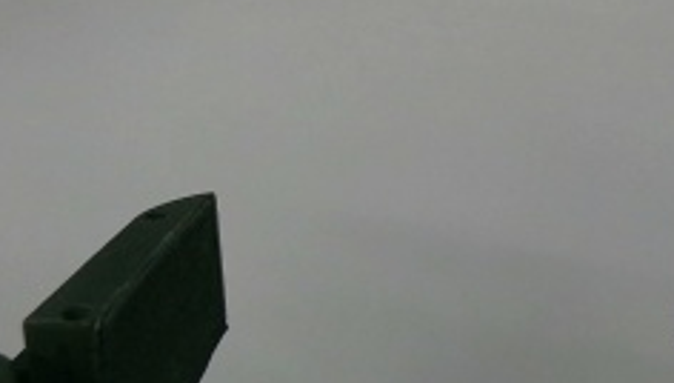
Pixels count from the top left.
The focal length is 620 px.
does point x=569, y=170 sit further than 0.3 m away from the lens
no

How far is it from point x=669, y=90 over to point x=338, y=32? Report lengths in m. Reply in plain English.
Roughly 0.152 m.

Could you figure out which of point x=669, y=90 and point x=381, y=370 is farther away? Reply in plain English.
My answer is point x=669, y=90.

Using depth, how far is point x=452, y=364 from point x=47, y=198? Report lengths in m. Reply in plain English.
About 0.150 m apart.

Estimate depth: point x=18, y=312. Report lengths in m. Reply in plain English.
It's about 0.191 m away.

